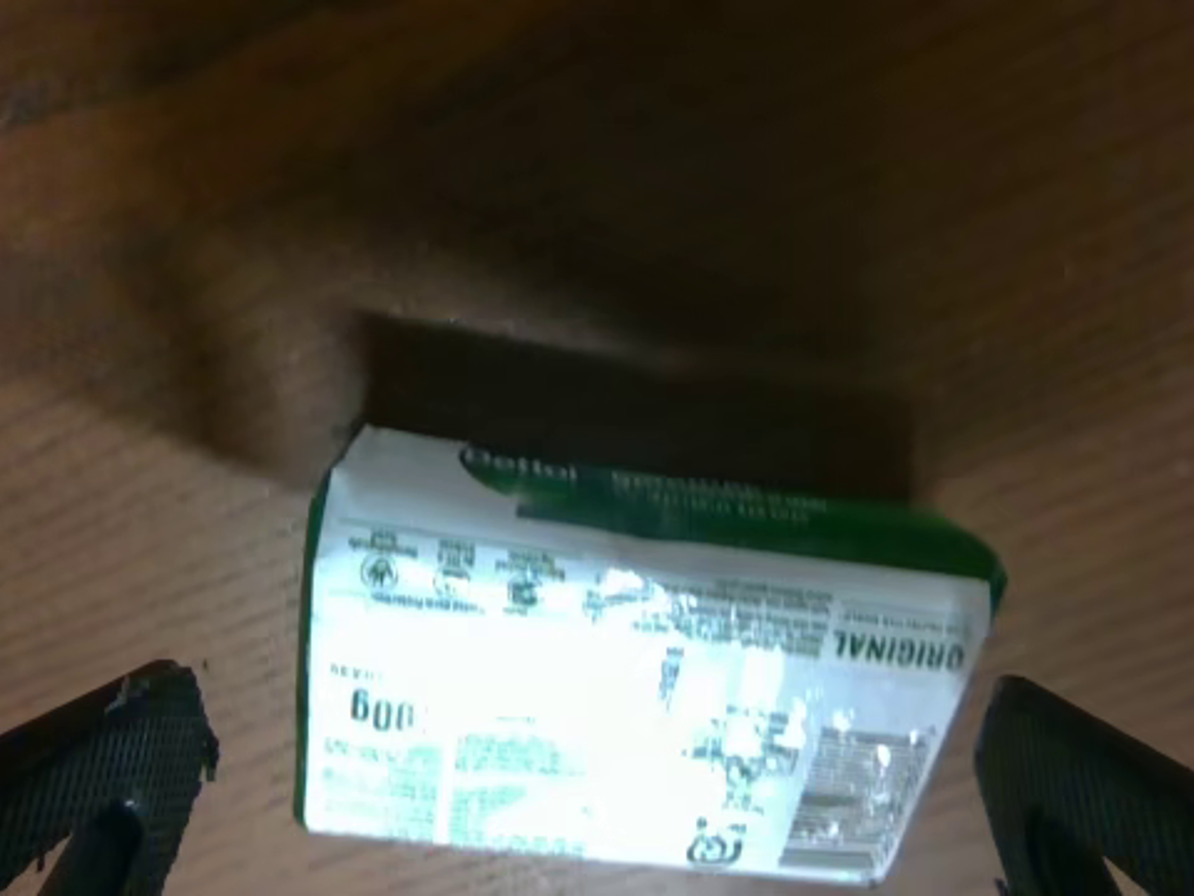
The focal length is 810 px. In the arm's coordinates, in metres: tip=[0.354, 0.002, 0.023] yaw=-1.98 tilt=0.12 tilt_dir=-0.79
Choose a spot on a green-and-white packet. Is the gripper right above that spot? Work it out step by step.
Green-and-white packet: at (635, 660)
Where the gripper would land: (575, 693)
Error right in the picture ≈ 0.008 m
Error up in the picture ≈ 0.004 m
Picture right, in the arm's axes = (cos(yaw), sin(yaw)) = (cos(-1.98), sin(-1.98)) = (-0.398, -0.917)
Picture up, in the arm's axes = (-sin(yaw), cos(yaw)) = (0.917, -0.398)
Move = error right × picture right + error up × picture up = 0.008 × (-0.398, -0.917) + 0.004 × (0.917, -0.398) = (0.000, -0.009) m
Target = tip + move = (0.354, 0.002) + (0.000, -0.009) = (0.354, -0.007) m
Distance to move = √(0.000² + (-0.009)²) = 0.009 m
Lined up (within 0.02 m)? 0.009 < 0.02, so yes
